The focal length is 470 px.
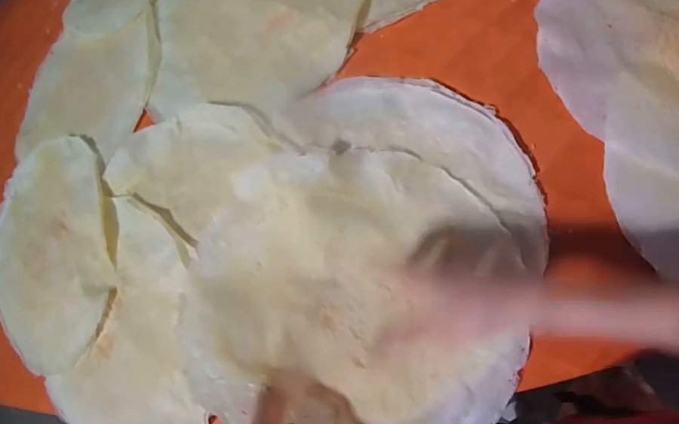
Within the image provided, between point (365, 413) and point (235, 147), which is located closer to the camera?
point (365, 413)

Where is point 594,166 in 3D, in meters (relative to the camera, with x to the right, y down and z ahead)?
(0.268, -0.047, 0.435)

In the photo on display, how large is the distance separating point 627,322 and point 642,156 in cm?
24.7

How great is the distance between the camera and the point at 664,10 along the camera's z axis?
0.44 m

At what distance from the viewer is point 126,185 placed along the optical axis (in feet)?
1.99

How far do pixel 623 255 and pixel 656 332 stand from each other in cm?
17.5

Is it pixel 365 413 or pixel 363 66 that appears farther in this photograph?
pixel 363 66

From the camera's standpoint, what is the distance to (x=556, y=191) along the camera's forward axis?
443 mm

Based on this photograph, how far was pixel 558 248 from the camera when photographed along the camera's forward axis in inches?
16.80

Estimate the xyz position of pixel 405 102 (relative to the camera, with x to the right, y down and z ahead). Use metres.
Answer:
(0.073, -0.124, 0.515)

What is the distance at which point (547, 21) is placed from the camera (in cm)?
48.6

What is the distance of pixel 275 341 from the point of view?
1.556ft

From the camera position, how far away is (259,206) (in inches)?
20.33

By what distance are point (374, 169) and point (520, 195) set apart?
0.16 meters

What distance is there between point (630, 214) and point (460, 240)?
18.3 centimetres

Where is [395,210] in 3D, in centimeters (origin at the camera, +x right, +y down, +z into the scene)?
(5.9, -0.2, 48.7)

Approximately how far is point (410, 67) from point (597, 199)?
26.8 centimetres

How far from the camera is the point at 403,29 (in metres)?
0.55

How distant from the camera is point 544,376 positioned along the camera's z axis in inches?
16.38

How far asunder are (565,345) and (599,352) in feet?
0.12
